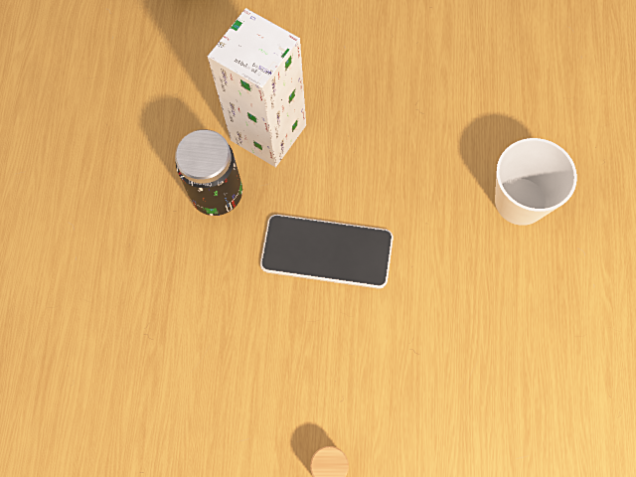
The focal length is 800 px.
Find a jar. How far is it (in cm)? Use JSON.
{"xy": [209, 172], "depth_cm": 87.1}
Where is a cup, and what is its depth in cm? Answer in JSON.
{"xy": [533, 180], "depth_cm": 97.5}
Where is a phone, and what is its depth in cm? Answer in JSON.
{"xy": [327, 251], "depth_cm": 95.0}
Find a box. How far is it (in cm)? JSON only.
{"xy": [260, 85], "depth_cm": 80.9}
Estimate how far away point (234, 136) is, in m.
0.99
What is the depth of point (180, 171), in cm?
88.2
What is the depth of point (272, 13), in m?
1.07
